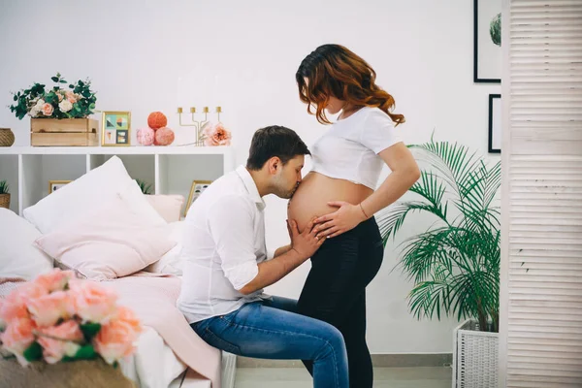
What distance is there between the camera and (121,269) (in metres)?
2.38

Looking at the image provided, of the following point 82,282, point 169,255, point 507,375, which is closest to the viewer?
point 82,282

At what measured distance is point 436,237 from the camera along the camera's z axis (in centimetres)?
273

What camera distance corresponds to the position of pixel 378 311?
327cm

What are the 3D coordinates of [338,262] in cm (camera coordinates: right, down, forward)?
(15, 22, 183)

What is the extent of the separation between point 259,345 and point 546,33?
56.1 inches

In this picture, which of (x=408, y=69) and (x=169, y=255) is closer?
(x=169, y=255)

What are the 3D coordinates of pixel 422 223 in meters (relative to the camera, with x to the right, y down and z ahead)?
(0.76, 0.17, 3.24)

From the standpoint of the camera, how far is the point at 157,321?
1653 millimetres

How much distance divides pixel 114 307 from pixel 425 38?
265cm

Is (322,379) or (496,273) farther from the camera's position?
(496,273)

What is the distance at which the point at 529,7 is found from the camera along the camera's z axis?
6.34 feet

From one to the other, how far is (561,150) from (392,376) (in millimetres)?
1659

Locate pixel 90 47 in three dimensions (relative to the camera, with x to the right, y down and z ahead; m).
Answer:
(-1.15, -0.84, 3.19)

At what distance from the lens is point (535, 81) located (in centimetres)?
193

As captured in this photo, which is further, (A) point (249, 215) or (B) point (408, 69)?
(B) point (408, 69)

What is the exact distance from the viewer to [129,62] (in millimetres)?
3201

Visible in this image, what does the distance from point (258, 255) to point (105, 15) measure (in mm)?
2032

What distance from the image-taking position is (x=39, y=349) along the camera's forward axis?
3.43 feet

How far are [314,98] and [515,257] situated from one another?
2.95 ft

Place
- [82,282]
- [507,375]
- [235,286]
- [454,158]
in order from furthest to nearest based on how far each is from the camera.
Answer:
[454,158] > [507,375] > [235,286] > [82,282]

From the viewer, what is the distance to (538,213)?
1.95 m

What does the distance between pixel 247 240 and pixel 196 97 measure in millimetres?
1663
